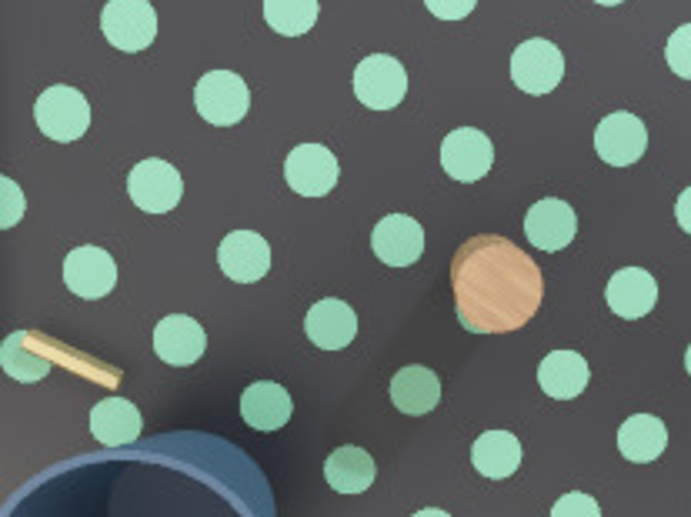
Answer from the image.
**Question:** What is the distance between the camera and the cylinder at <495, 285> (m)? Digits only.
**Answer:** 0.326

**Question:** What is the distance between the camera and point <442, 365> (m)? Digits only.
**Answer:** 0.390

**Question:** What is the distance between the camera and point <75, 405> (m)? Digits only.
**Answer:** 0.401

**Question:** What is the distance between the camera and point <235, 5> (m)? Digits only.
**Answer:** 0.386

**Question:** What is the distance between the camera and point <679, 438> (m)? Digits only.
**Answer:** 0.385

